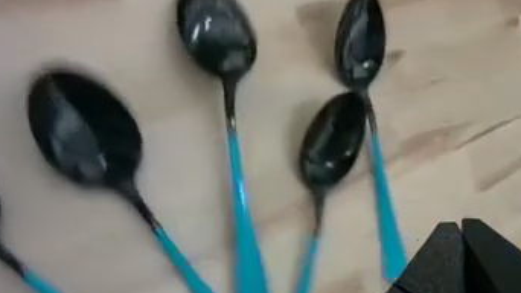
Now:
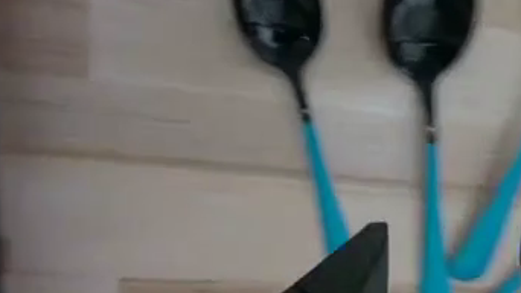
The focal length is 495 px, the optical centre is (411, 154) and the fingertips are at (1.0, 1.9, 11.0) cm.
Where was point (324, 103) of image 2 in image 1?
[37, 251]
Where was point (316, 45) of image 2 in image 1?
out of view
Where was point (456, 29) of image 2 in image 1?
[124, 136]
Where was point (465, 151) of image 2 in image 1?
[194, 222]
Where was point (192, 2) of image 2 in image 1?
out of view
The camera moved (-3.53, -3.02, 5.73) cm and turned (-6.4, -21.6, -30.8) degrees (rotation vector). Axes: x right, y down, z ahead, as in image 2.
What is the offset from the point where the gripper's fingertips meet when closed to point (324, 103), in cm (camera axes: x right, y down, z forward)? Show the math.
Match in image 1: (37, 251)
Lens distortion: small
With the camera's turn undone = (37, 251) rotated by (6.4, 21.6, 30.8) degrees = (282, 59)
Disparity in y = 59 - 103 = -44 px
Pixels from centre = 59 - 154 = -95 px
Depth = (focal length · move down - pixels from centre · move ahead) / disparity = (495 · (-3.02) - (-95) · 5.73) / (-44) = (-1494.9 - (-544.35)) / (-44) = -950.55 / (-44) = 21.6 cm
Right of the camera = (x - centre x) · depth / focal length = (324 - 411) · 21.6 / 495 = -3.8 cm
Down from the camera = (y - centre y) · depth / focal length = (103 - 154) · 21.6 / 495 = -2.2 cm
Offset = (right, down, depth) - fingertips = (-3.8, -2.2, 21.6) - (1.0, 1.9, 11.0) = (-4.8, -4.1, 10.6) cm
Between the fingers? no
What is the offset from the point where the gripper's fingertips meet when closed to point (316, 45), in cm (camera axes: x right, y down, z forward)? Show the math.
Match in image 1: out of view, so can't triangulate
Depth ≈ 20.0 cm
Right of the camera = (x - centre x) · depth / focal length = (316 - 411) · 20.0 / 495 = -3.8 cm
Down from the camera = (y - centre y) · depth / focal length = (45 - 154) · 20.0 / 495 = -4.4 cm
Offset = (right, down, depth) - fingertips = (-3.8, -4.4, 20.0) - (1.0, 1.9, 11.0) = (-4.8, -6.3, 9.0) cm
Between the fingers? no
